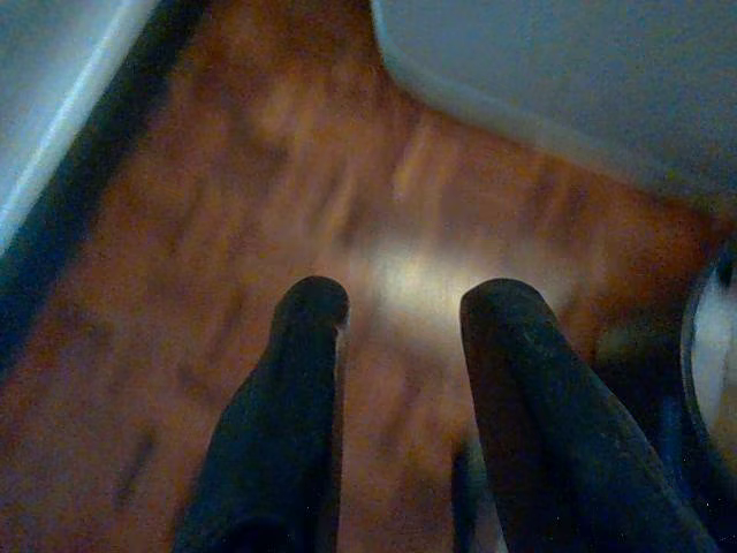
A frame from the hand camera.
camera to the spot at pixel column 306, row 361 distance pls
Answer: Around 7.2 cm.
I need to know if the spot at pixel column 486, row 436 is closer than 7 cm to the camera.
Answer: No
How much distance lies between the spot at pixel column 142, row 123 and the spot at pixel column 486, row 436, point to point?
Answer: It comes to 81.8 cm.
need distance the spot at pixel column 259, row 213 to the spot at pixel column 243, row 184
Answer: About 5.5 cm.
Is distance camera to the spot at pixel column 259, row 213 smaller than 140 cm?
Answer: Yes
